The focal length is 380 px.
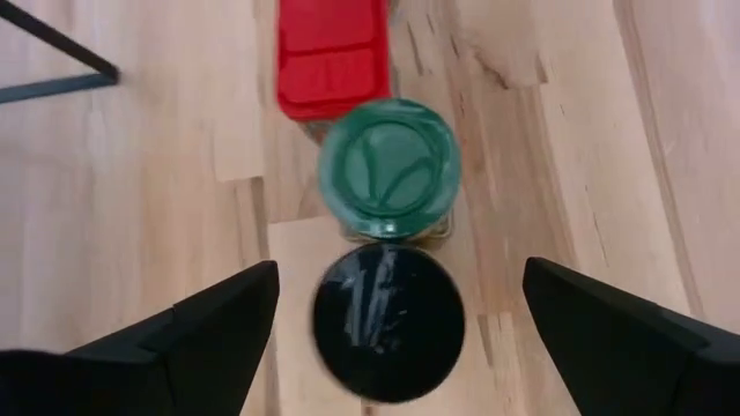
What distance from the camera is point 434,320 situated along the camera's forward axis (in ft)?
0.330

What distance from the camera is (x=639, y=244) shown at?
0.198 m

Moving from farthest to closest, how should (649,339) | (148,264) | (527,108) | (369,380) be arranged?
(148,264) → (527,108) → (369,380) → (649,339)

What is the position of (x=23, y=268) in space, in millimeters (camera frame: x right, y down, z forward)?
(-240, 39, 255)

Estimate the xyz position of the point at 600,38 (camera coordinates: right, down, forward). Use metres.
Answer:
(0.134, -0.102, 0.218)

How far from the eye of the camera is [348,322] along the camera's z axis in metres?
0.102

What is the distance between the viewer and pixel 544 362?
19.7cm

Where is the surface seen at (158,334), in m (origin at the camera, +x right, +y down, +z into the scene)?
(-0.036, 0.021, 0.063)

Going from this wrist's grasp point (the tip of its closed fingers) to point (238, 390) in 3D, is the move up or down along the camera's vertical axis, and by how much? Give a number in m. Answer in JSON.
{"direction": "down", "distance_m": 0.020}

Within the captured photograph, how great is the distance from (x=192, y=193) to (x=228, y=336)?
0.635 feet

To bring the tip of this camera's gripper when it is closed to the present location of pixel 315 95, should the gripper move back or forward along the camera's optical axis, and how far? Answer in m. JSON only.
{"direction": "forward", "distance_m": 0.040}

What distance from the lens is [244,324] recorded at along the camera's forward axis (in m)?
0.082

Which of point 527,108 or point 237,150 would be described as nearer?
point 527,108

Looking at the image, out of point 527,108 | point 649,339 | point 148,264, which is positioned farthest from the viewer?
point 148,264

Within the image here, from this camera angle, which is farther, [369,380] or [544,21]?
[544,21]

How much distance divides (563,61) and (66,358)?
9.98 inches

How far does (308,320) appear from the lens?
0.220 metres

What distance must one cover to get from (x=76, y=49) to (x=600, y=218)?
0.330 meters

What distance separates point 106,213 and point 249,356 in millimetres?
227

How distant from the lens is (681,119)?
0.205 metres

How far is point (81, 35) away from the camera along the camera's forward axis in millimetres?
276

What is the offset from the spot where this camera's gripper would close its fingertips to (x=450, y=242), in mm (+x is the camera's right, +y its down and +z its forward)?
(34, -2, 104)

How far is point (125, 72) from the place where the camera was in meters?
0.266

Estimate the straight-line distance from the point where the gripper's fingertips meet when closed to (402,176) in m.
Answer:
0.030

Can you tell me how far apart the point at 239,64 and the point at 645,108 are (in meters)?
0.251

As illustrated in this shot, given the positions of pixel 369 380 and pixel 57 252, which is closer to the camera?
pixel 369 380

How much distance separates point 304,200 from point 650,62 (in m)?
0.216
